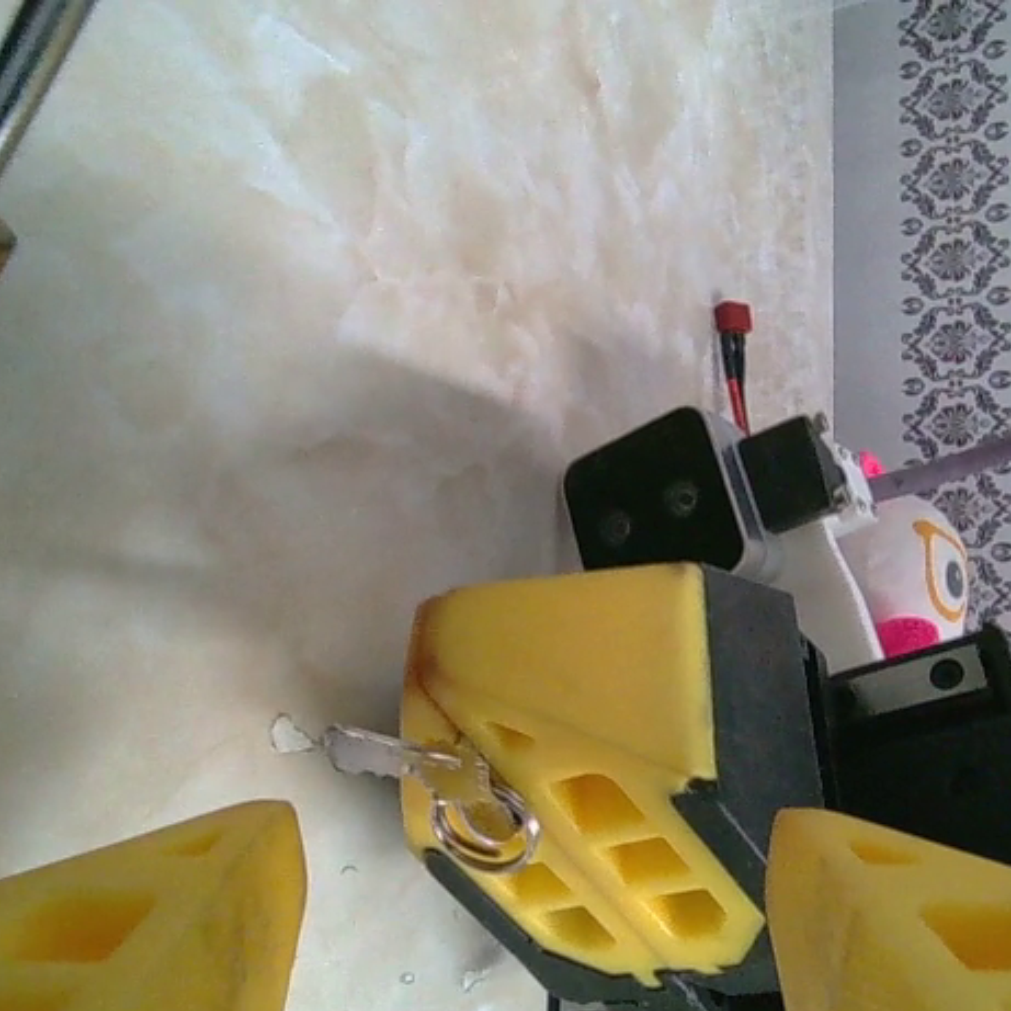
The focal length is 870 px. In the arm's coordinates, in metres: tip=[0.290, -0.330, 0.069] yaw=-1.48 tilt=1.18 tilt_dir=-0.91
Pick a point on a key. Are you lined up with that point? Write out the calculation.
Key: at (380, 757)
Where the gripper would land if it went straight down: (187, 794)
Offset right in the image ≈ 0.017 m
Offset up in the image ≈ 0.003 m
Image right, in the arm's axes = (cos(yaw), sin(yaw)) = (cos(-1.48), sin(-1.48)) = (0.091, -0.996)
Image up, in the arm's axes = (-sin(yaw), cos(yaw)) = (0.996, 0.091)
Move = offset right * image right + offset up * image up = 0.017 * (0.091, -0.996) + 0.003 * (0.996, 0.091) = (0.005, -0.017) m
New position = tip + move = (0.290, -0.330) + (0.005, -0.017) = (0.295, -0.347) m
Distance to move = sqrt(0.005^2 + (-0.017)^2) = 0.018 m
Lined up (within 0.02 m)? 0.018 < 0.02, so yes
